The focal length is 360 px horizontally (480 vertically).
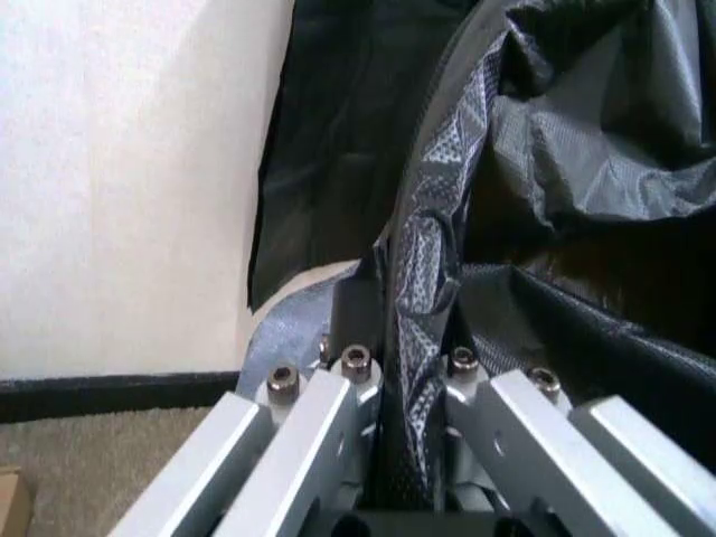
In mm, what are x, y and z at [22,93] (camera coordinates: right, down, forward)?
(-248, -99, 266)

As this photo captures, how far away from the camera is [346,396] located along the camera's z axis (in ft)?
0.263

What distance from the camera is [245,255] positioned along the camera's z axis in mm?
400

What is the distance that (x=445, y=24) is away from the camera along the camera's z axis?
28.5 cm

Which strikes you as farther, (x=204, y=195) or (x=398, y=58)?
(x=204, y=195)

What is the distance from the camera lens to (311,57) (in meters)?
0.249

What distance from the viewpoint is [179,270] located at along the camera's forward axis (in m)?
0.383

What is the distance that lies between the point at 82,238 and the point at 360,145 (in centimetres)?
26.7

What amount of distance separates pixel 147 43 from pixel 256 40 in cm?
8.2

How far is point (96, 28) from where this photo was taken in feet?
0.853

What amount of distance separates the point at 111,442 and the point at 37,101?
0.313m

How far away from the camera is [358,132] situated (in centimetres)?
30.2

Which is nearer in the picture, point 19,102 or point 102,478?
point 19,102

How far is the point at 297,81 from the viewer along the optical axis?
10.02 inches

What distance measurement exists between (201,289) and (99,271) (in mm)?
97

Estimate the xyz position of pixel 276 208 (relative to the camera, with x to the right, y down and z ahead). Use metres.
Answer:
(-0.066, -0.039, 0.304)

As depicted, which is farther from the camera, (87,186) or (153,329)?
(153,329)

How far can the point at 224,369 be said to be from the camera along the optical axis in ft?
1.582

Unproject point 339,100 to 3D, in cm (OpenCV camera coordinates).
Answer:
(-1.3, -9.8, 27.7)

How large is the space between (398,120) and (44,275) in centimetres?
35.1

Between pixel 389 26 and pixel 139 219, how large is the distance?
0.862 ft
